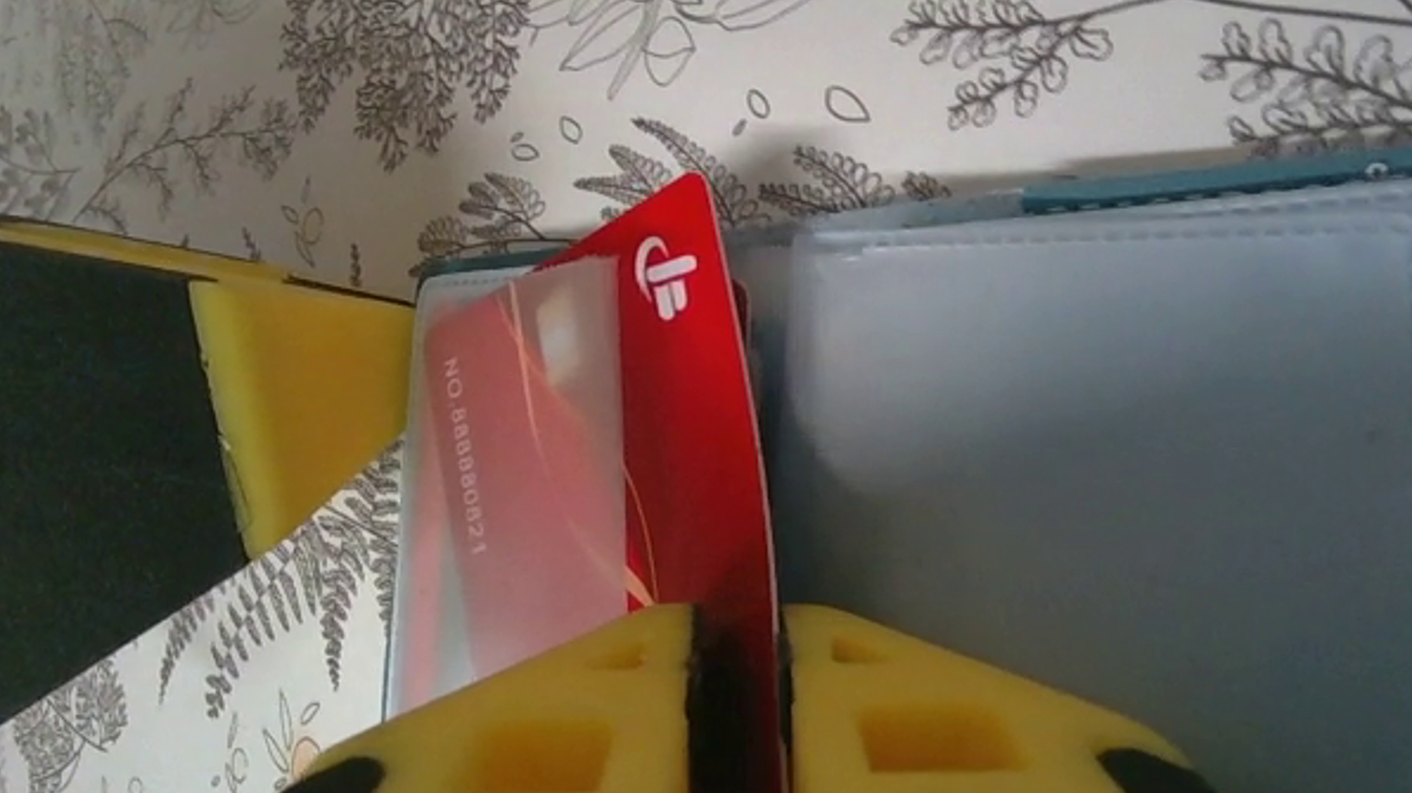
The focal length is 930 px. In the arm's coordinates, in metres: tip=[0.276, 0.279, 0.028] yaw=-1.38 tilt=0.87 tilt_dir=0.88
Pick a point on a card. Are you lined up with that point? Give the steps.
Card: pixel (709, 441)
Where the gripper would land if it went straight down: (738, 649)
Gap right in the picture ≈ -0.001 m
Gap up in the picture ≈ 0.022 m
Picture right, in the arm's axes = (cos(yaw), sin(yaw)) = (cos(-1.38), sin(-1.38)) = (0.190, -0.982)
Picture up, in the arm's axes = (-sin(yaw), cos(yaw)) = (0.982, 0.190)
Move = gap right × picture right + gap up × picture up = -0.001 × (0.190, -0.982) + 0.022 × (0.982, 0.190) = (0.021, 0.005) m
Target = tip + move = (0.276, 0.279) + (0.021, 0.005) = (0.297, 0.284) m
Distance to move = √(0.021² + 0.005²) = 0.022 m
Lined up (within 0.02 m)? 0.022 ≥ 0.02, so no
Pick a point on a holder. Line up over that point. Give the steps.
Holder: pixel (1100, 488)
Where the gripper would land if it went straight down: (738, 649)
Gap right in the picture ≈ 0.035 m
Gap up in the picture ≈ 0.016 m
Picture right, in the arm's axes = (cos(yaw), sin(yaw)) = (cos(-1.38), sin(-1.38)) = (0.190, -0.982)
Picture up, in the arm's axes = (-sin(yaw), cos(yaw)) = (0.982, 0.190)
Move = gap right × picture right + gap up × picture up = 0.035 × (0.190, -0.982) + 0.016 × (0.982, 0.190) = (0.022, -0.031) m
Target = tip + move = (0.276, 0.279) + (0.022, -0.031) = (0.298, 0.248) m
Distance to move = √(0.022² + (-0.031)²) = 0.038 m
Lined up before moving (within 0.02 m)? 0.038 ≥ 0.02, so no
